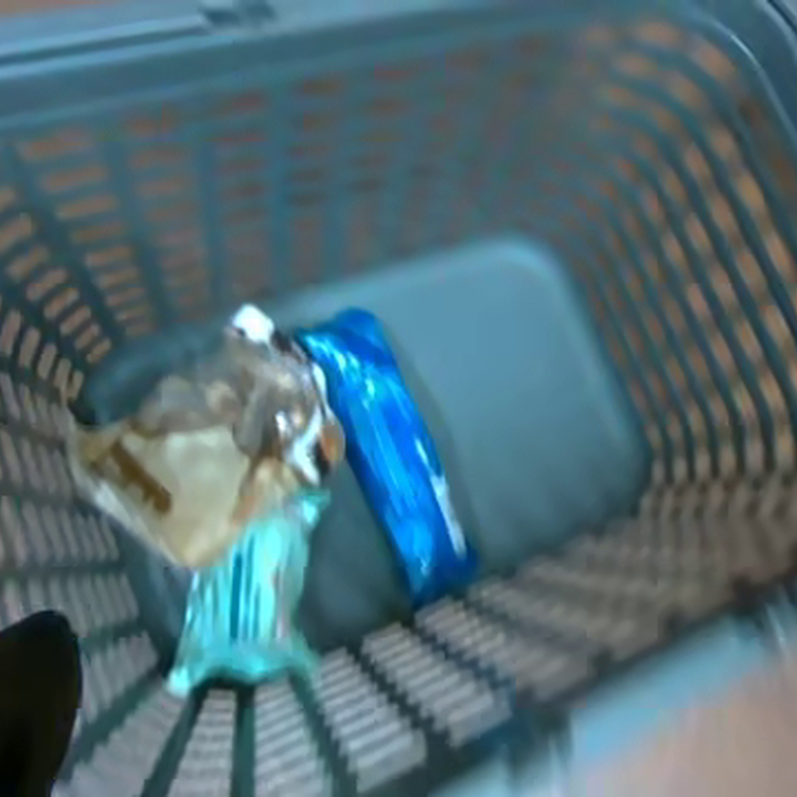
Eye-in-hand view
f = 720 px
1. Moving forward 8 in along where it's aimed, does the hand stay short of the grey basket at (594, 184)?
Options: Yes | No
Yes
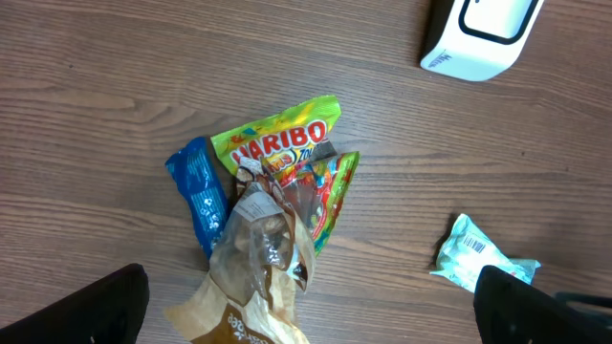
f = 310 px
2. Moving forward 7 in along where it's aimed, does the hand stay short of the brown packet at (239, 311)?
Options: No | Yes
No
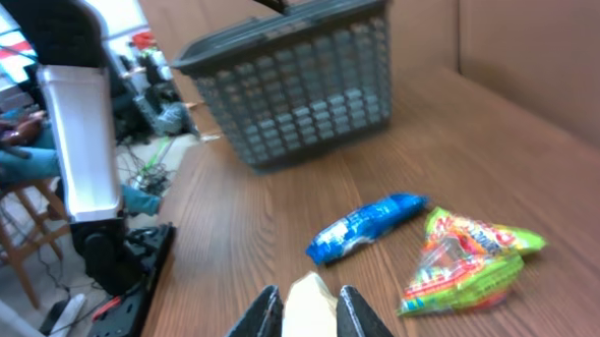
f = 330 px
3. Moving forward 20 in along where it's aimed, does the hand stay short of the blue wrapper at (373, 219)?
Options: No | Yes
No
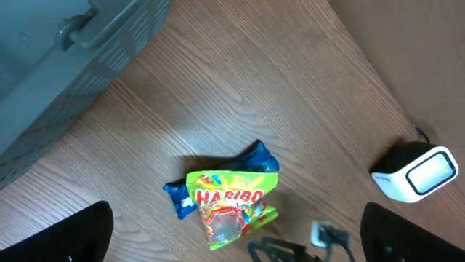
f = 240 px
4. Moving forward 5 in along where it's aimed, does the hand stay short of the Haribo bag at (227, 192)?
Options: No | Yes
Yes
